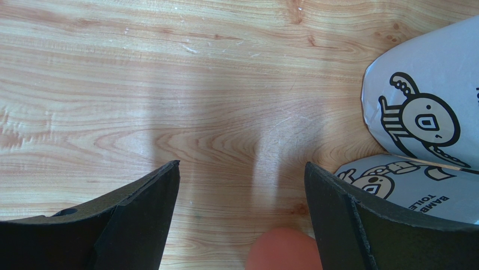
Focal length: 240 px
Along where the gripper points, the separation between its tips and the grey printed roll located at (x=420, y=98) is 3.5 centimeters.
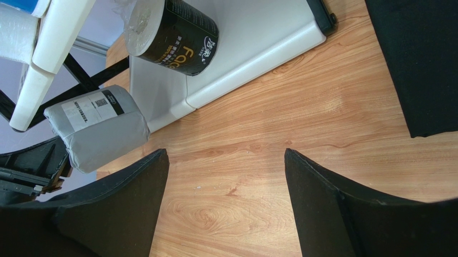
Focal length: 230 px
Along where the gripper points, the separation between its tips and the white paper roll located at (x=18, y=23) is 17.5 centimeters.
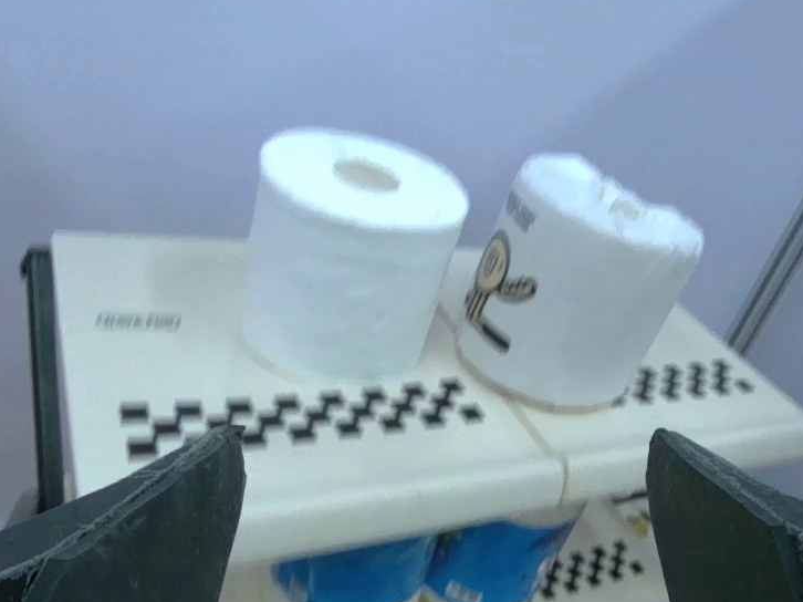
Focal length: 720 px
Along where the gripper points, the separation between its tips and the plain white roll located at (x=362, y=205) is 19.1 centimeters.
